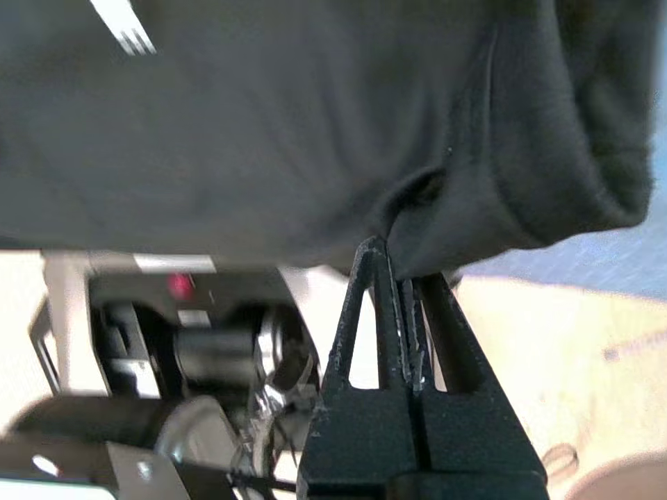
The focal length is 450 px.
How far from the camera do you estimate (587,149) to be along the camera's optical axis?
96 mm

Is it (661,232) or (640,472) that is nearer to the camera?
(661,232)

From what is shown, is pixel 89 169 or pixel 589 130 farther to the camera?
pixel 89 169

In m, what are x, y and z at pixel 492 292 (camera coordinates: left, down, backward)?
(-0.262, 0.069, -0.728)

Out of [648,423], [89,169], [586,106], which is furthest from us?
[648,423]

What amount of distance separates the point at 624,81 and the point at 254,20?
0.283ft

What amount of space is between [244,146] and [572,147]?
0.275 feet

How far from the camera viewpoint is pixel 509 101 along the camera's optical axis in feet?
0.325

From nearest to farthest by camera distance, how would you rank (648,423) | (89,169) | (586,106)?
(586,106) → (89,169) → (648,423)

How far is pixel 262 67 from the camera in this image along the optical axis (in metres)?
0.111

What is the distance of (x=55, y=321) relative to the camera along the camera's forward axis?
2.042 feet

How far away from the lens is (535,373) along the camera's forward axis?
76.4 cm

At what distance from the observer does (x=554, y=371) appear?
0.754 metres

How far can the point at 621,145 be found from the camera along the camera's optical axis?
0.099 m

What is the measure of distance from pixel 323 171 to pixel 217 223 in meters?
0.055

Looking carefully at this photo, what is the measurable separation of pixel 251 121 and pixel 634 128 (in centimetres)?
9.4

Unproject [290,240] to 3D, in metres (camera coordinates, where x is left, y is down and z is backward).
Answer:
(0.015, -0.003, -0.159)

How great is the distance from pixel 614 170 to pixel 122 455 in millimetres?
356

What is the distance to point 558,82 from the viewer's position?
91 mm

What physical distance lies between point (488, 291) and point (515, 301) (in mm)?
46

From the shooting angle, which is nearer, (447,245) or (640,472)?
(447,245)

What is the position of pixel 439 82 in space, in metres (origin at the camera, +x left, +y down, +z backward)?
(-0.025, -0.040, -0.107)

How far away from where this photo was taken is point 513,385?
0.785 metres
